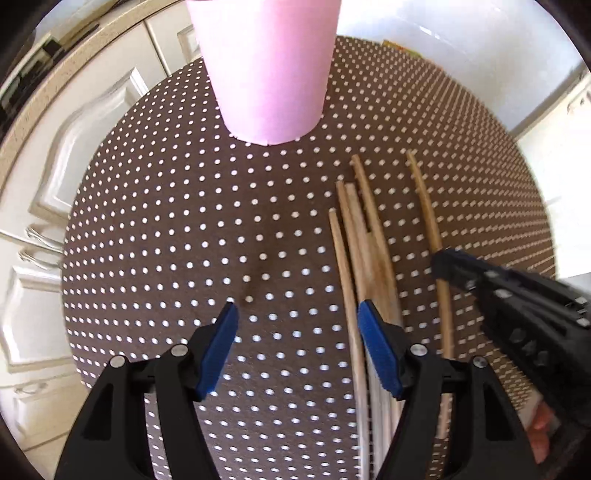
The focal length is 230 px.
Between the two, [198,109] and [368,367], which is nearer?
[368,367]

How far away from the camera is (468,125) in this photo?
0.548ft

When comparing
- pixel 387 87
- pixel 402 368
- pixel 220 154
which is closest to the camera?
pixel 402 368

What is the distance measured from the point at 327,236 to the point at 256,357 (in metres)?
0.08

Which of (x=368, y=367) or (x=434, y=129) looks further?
(x=434, y=129)

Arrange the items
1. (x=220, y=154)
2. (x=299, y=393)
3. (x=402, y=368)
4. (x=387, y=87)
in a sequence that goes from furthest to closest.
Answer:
(x=387, y=87), (x=220, y=154), (x=299, y=393), (x=402, y=368)

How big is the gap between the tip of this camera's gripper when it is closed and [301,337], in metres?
0.02

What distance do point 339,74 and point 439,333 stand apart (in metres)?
0.23

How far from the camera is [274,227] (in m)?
0.14

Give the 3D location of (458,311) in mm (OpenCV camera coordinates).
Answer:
(115, 46, 128)

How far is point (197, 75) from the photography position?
16.4 centimetres

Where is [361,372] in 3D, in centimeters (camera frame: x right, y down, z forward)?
(3.9, 7.5, 11.8)

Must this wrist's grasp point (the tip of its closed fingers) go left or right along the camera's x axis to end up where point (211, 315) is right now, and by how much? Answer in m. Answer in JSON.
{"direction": "left", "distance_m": 0.050}

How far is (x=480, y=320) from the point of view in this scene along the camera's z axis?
12.7cm

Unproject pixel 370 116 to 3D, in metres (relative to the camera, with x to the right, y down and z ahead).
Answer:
(0.059, -0.106, 0.156)

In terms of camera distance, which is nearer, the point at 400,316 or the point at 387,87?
the point at 400,316

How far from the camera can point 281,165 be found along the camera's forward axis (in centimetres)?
14.4

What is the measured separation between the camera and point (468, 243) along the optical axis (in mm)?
139

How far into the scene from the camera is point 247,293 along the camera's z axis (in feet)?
0.42

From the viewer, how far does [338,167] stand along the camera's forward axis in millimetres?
145

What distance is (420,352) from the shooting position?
7.0 cm

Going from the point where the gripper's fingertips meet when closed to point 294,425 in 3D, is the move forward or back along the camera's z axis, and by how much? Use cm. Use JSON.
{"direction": "back", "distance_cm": 1.9}

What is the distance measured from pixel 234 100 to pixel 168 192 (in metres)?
0.08

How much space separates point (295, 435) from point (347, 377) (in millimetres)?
54

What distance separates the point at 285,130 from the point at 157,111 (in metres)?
0.13

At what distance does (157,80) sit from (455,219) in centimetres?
50.5

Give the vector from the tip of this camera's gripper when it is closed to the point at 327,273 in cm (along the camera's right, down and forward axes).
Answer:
(1.8, -1.9, 0.1)
